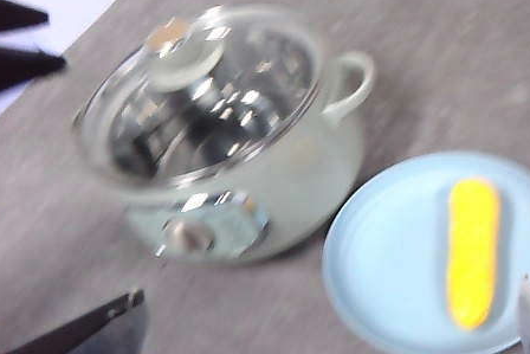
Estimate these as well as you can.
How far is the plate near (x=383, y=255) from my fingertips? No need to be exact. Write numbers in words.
Three hundred thirty-five millimetres.
